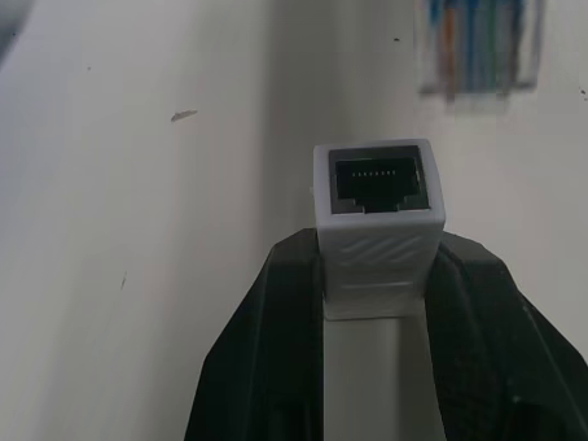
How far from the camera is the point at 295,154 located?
0.416 feet

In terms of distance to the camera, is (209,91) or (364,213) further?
(209,91)

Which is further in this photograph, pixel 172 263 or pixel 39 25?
pixel 39 25

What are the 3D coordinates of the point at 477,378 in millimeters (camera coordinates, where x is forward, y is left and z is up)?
(66, -24, -21)

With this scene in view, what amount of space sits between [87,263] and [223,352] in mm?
62

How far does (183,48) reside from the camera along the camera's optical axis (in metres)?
0.147

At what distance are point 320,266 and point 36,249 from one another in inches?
2.88

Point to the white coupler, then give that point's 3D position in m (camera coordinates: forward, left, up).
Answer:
[378,221], at (0.078, -0.013, 0.000)

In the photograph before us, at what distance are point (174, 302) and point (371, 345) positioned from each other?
43 millimetres

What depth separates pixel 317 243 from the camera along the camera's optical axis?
0.089 meters

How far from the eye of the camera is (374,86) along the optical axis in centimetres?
13.5

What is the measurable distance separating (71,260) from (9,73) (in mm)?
66

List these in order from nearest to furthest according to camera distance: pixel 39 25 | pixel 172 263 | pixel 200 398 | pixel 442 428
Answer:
pixel 200 398 < pixel 442 428 < pixel 172 263 < pixel 39 25

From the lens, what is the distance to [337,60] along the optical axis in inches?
5.54

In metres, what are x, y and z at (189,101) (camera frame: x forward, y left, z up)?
(0.138, 0.028, 0.032)

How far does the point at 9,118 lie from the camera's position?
0.142 m

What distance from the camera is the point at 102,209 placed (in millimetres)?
125

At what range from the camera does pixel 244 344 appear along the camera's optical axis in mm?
69
